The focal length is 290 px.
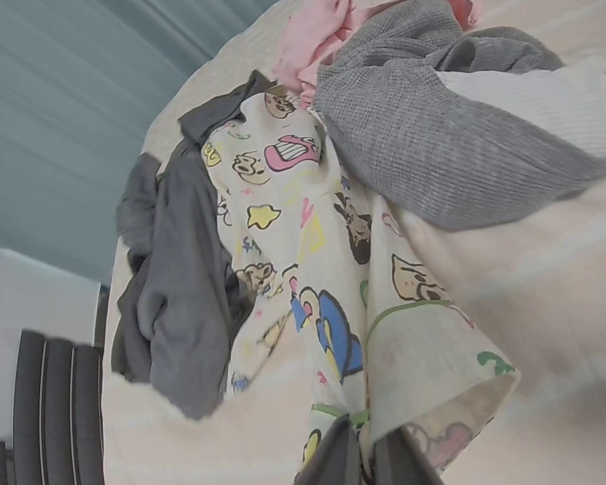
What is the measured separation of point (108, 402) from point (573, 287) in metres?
0.69

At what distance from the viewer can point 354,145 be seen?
17.8 cm

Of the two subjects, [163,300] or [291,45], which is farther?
[291,45]

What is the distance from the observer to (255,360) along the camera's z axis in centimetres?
23.6

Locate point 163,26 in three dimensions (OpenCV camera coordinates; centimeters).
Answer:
(-59.2, -85.7, 97.7)

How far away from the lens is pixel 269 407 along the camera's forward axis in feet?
0.72

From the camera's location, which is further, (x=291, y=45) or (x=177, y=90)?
(x=177, y=90)

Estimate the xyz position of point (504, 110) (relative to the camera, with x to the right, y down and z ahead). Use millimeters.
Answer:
(99, -70, 117)

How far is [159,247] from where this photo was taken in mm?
254

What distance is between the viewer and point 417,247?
0.635ft

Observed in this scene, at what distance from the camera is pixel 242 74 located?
60.7 centimetres

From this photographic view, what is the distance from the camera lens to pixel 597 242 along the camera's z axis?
0.12 meters

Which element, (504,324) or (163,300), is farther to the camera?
(163,300)

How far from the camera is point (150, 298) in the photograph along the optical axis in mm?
241

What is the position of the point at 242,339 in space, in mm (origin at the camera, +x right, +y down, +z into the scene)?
(-53, 81, 239)

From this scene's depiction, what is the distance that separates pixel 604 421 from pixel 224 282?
268 mm

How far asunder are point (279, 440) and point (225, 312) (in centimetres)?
11.1

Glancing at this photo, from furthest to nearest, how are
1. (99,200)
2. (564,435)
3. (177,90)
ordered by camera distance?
(99,200), (177,90), (564,435)

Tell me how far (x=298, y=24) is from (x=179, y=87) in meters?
1.17

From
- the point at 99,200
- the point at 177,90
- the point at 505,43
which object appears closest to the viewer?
the point at 505,43

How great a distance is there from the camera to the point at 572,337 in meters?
0.11

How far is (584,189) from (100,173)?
6.051 ft

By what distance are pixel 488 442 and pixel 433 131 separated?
0.18m
